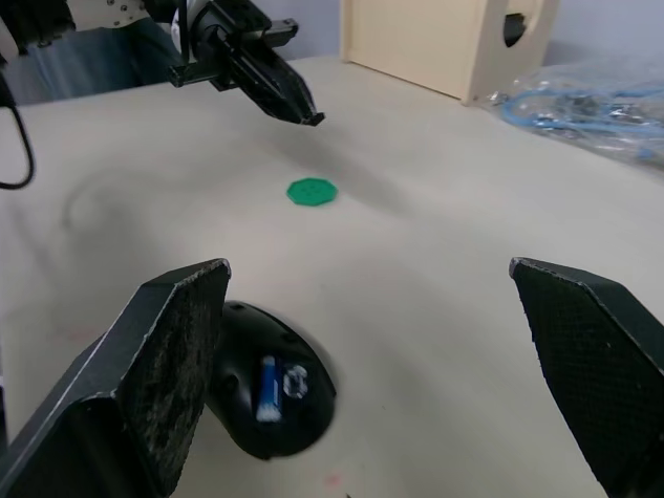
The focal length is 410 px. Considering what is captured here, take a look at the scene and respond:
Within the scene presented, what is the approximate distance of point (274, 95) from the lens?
0.282 m

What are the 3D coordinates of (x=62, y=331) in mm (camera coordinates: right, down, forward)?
(-174, 53, 256)

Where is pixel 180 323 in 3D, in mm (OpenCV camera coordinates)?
(-27, 13, 71)

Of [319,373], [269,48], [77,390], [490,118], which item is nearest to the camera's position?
[77,390]

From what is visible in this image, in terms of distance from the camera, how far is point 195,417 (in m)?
0.077

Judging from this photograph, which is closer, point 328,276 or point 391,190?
point 328,276

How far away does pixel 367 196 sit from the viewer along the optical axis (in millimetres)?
385

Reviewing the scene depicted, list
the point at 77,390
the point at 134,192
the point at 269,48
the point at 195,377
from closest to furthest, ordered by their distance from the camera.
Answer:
the point at 77,390 → the point at 195,377 → the point at 269,48 → the point at 134,192

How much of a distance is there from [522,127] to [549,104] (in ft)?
0.161

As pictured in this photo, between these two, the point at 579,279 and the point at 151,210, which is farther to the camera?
the point at 151,210

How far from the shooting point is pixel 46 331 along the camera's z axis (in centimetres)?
25.6

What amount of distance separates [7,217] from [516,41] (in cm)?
67.1

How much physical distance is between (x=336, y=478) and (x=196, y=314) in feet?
0.486

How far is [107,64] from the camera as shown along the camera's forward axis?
2.575 feet

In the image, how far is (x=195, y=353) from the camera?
3.06 inches

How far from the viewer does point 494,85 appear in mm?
584

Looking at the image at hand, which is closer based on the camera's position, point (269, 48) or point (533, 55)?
point (269, 48)

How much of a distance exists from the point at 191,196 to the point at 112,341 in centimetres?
34.5

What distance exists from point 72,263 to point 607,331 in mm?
345

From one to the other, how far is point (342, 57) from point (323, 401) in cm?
71.8

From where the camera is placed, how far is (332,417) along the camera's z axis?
0.207 m

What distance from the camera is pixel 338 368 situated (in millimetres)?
237

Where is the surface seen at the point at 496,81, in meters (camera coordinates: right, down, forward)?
(0.239, -0.245, 0.584)
